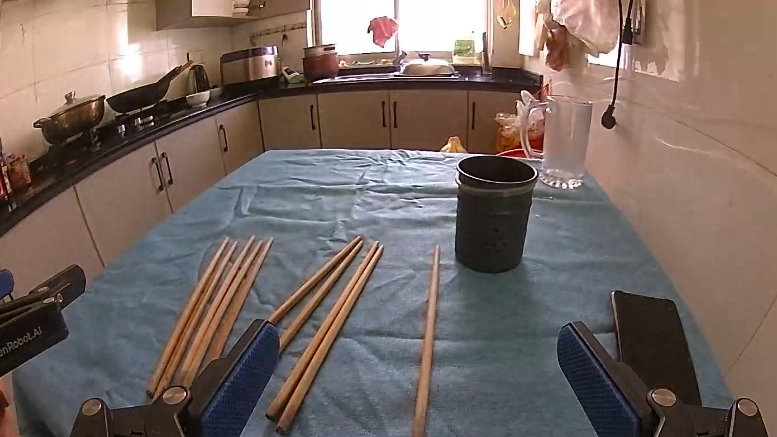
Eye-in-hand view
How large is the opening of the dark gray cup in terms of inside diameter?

7.2 centimeters

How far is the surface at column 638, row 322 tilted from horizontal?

1°

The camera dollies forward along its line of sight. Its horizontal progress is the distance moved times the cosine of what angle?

28°

